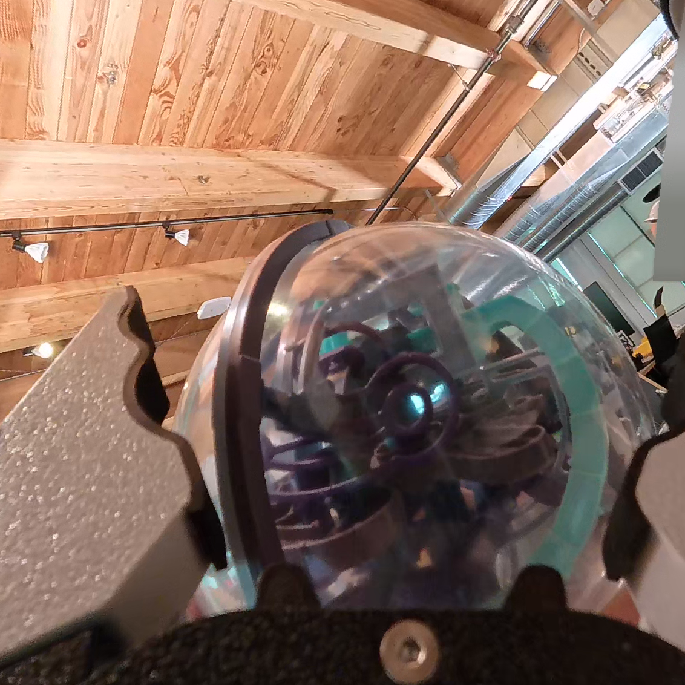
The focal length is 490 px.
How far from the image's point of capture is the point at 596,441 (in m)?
0.126

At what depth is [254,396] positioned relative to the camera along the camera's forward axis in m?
0.116

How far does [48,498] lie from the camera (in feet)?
0.256

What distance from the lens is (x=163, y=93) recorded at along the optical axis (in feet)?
8.869

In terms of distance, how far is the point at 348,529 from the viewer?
11.6cm

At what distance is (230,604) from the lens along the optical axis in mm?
116

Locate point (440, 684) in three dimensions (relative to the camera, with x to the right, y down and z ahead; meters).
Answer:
(0.010, 0.034, 0.049)

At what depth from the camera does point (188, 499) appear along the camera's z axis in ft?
0.245

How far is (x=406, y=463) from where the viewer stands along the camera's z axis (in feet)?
0.396

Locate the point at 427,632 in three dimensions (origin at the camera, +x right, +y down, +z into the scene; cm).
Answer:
(1.0, 3.1, 5.3)

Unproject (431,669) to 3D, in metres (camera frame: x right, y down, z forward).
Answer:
(0.010, 0.033, 0.051)

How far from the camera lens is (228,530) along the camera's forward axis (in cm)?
10.8
